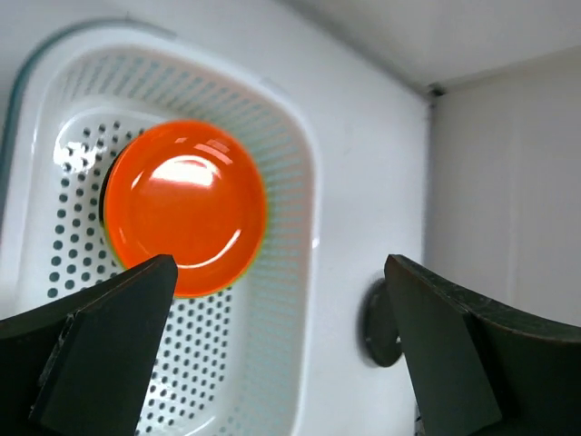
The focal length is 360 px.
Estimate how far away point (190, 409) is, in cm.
34.0
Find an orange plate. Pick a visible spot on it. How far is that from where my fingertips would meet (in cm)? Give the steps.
Where the fingertips would meet: pixel (279, 261), depth ≈ 14.9 cm
Orange plate: pixel (186, 195), depth ≈ 30.8 cm
Ahead = object depth − fingertip depth = 30.8 − 14.9 = 15.9 cm
Right of the fingertips ≈ -8.7 cm
Down from the fingertips ≈ -4.0 cm
Total distance = √(ahead² + right² + down²) = √(15.9² + (-8.7)² + (-4.0)²) = 18.6 cm
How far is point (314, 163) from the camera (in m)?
0.355
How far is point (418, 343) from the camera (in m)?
0.114
